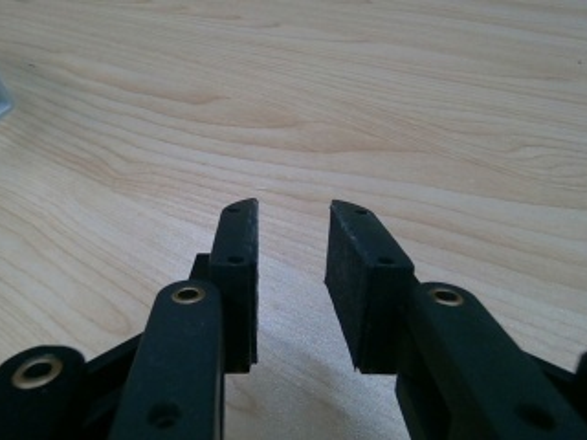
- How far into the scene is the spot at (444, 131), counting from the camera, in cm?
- About 20.1 cm from the camera.
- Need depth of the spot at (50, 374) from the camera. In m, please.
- That's 0.053 m.
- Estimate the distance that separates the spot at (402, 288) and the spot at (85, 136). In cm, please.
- Somewhere around 18.5 cm.
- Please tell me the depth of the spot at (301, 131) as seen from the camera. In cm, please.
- About 20.0 cm from the camera.
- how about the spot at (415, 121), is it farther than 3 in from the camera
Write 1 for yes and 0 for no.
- 1
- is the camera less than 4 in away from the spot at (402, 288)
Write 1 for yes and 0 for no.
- 1
